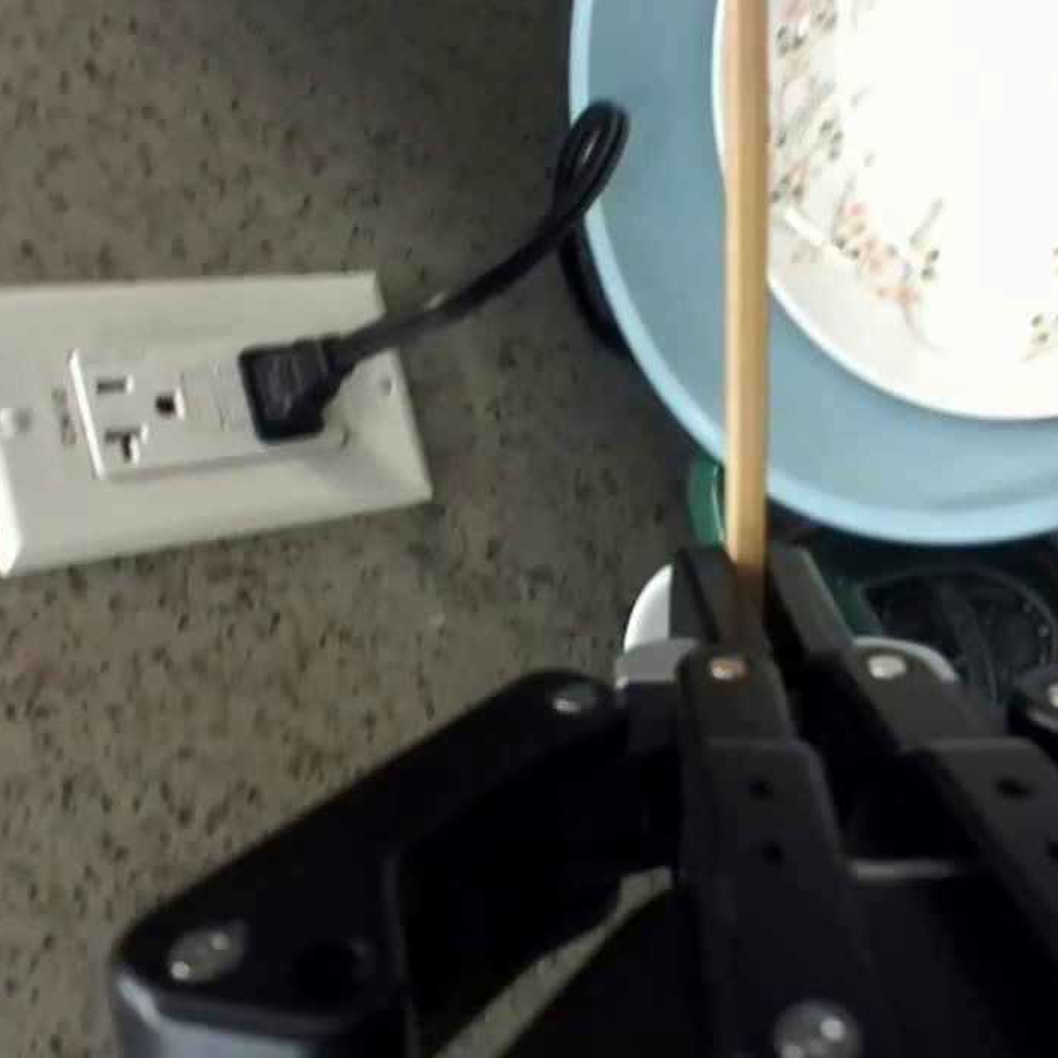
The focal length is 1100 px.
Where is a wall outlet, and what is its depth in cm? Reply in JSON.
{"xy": [127, 465], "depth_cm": 26.8}
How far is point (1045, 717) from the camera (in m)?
0.12
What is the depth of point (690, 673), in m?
0.13
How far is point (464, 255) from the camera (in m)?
0.34
